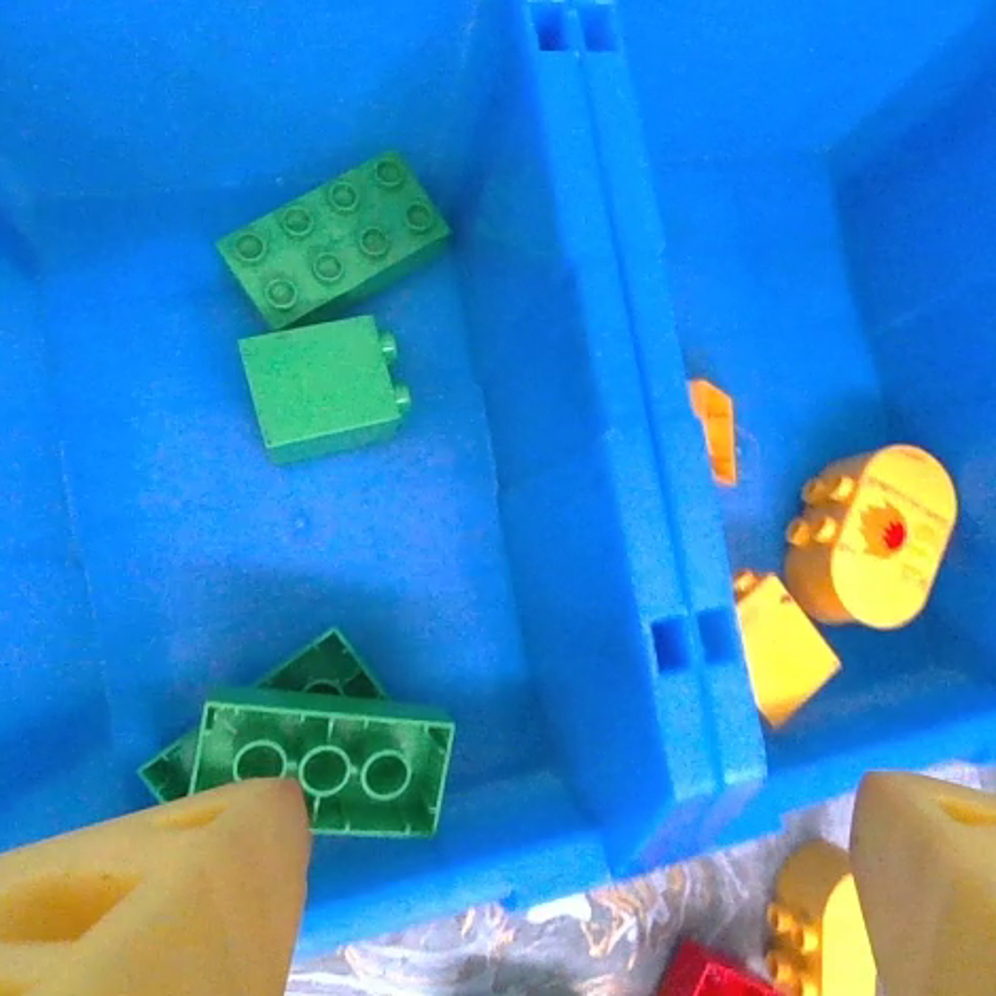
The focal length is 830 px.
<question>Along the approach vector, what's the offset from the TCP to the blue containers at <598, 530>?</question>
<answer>9.8 cm.</answer>
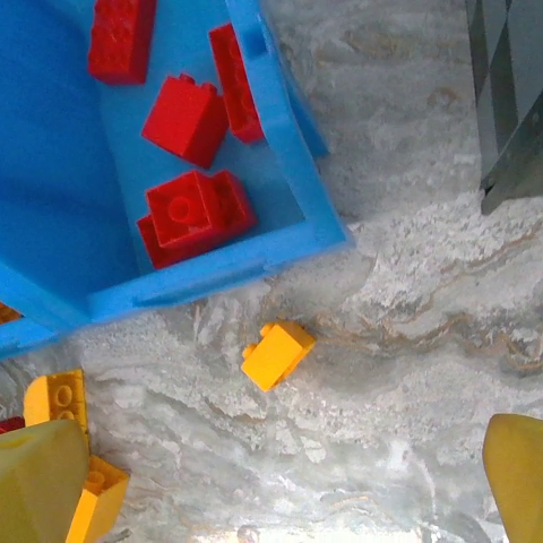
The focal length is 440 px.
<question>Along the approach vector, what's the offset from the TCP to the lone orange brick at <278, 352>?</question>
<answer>11.8 cm.</answer>
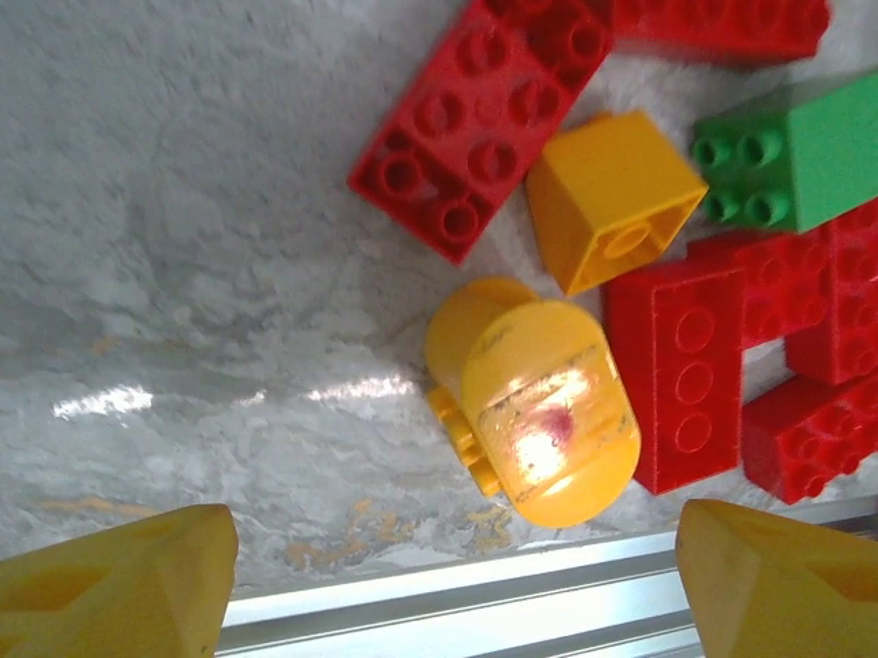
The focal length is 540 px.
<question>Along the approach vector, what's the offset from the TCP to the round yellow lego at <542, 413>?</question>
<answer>3.4 cm.</answer>
